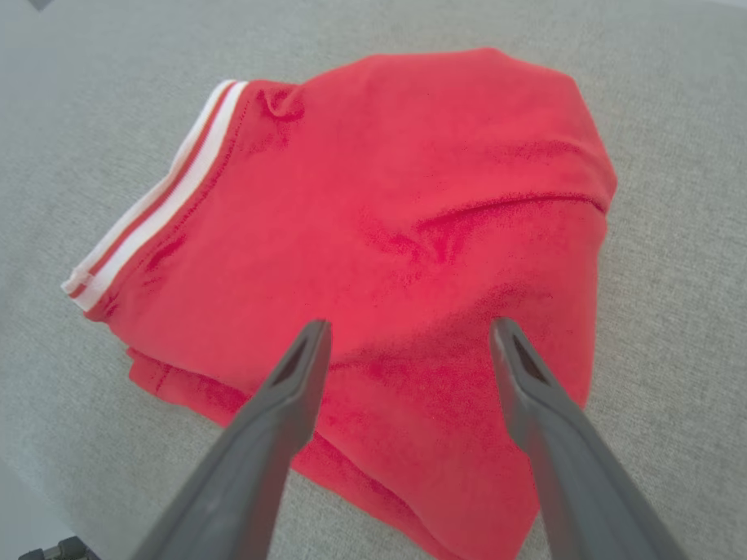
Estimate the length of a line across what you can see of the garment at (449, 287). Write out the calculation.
Real size ≈ 21.0 cm
Edges: (188, 136), (591, 370)
Apparent size = √((591 − 188)² + (370 − 136)²) = 466 px
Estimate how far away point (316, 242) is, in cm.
16.3
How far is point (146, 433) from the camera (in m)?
0.200
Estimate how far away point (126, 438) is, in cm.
20.1
